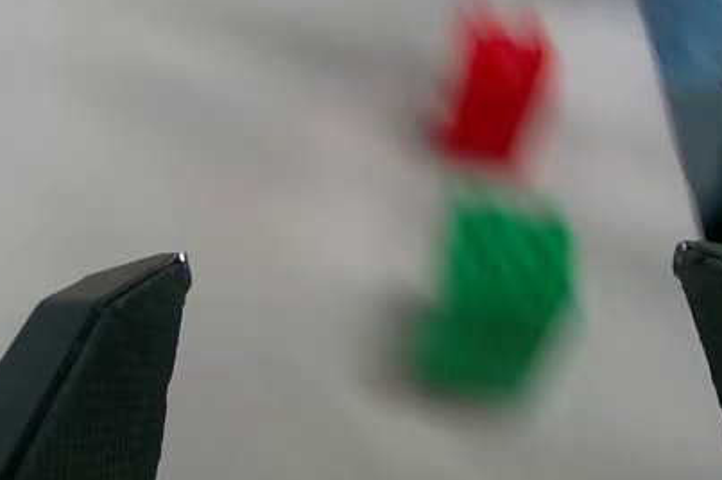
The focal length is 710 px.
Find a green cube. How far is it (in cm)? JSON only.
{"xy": [506, 298], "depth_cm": 15.8}
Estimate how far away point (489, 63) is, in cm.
21.7
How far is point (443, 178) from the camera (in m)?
0.23
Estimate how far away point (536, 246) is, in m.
0.16
